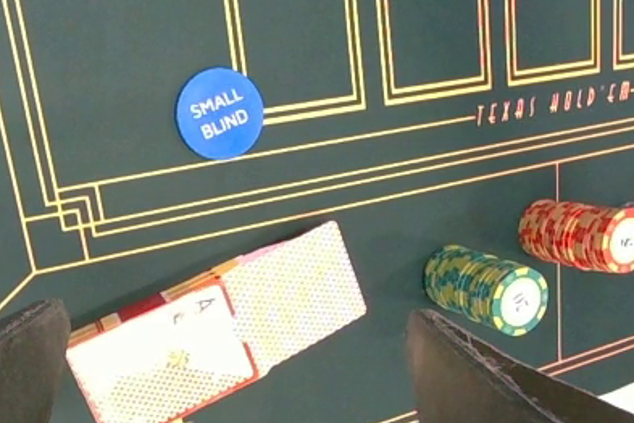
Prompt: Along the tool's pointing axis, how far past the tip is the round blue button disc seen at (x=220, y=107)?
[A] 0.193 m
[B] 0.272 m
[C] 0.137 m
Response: A

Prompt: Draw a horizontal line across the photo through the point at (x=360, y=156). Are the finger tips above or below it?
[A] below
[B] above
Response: A

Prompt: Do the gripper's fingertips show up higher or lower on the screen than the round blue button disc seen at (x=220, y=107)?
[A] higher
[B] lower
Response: B

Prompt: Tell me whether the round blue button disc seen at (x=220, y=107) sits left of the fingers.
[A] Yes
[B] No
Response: A

